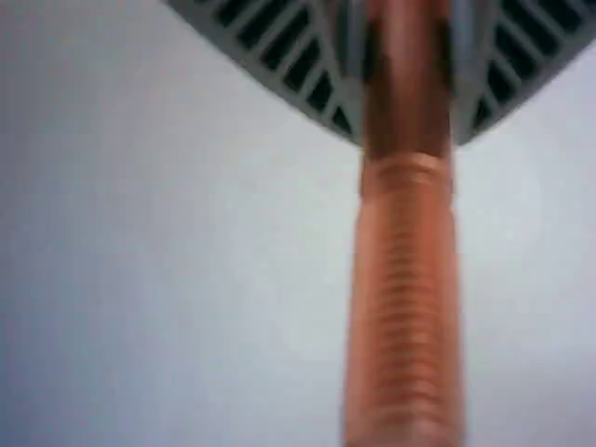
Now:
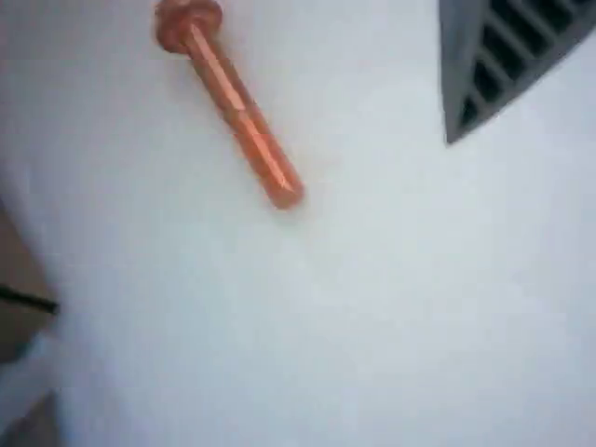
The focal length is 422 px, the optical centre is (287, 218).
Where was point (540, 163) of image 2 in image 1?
out of view
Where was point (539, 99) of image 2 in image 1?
out of view
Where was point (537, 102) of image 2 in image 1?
out of view
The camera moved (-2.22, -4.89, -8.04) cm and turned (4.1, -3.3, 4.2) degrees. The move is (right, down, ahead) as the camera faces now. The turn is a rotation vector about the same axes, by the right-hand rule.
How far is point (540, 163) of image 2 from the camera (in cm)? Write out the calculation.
Match in image 1: out of view, so can't triangulate
Estimated depth ≈ 22.7 cm
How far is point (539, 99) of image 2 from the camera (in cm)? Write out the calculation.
Match in image 1: out of view, so can't triangulate
Estimated depth ≈ 21.5 cm
